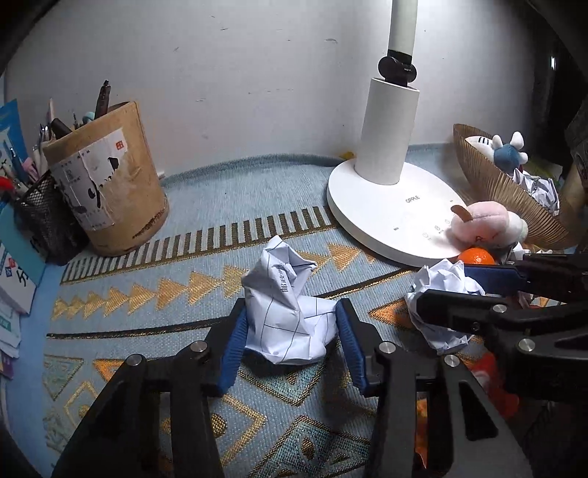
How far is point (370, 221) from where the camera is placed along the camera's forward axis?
17.0 centimetres

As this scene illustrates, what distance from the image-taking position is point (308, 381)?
0.356ft

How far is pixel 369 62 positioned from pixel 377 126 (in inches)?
3.94

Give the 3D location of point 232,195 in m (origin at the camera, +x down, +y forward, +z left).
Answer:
(-0.051, 0.221, 0.060)

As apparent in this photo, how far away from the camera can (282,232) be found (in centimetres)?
18.5

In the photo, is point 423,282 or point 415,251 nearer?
point 423,282

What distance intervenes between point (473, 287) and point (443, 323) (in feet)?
0.11

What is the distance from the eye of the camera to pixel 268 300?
0.10 meters

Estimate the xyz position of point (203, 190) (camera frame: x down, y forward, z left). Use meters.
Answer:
(-0.059, 0.227, 0.096)

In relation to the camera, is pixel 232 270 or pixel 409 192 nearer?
pixel 232 270

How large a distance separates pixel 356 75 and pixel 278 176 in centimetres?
15.1

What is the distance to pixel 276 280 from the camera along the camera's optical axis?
98 millimetres

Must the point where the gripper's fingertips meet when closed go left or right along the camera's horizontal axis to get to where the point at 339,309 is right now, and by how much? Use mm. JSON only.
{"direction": "right", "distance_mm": 26}

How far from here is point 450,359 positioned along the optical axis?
62mm

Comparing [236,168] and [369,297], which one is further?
[236,168]

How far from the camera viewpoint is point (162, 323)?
0.13m

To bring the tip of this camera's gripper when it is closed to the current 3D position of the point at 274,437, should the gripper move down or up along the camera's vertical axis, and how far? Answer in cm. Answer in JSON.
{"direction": "down", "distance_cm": 6.6}

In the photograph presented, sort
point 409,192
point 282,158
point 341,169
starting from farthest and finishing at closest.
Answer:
point 282,158
point 341,169
point 409,192

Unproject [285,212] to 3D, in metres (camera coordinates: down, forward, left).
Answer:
(-0.030, 0.202, 0.006)

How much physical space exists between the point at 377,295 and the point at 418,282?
34mm

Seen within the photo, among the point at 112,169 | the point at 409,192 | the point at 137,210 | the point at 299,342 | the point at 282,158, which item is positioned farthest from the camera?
the point at 282,158

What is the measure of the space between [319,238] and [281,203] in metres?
0.06

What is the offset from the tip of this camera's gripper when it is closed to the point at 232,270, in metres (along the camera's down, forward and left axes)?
(-0.016, 0.029, 0.042)

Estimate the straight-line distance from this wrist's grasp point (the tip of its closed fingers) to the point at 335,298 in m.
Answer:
0.03

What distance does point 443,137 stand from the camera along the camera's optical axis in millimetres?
274

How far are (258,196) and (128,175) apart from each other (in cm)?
12.5

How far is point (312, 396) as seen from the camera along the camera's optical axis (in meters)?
0.10
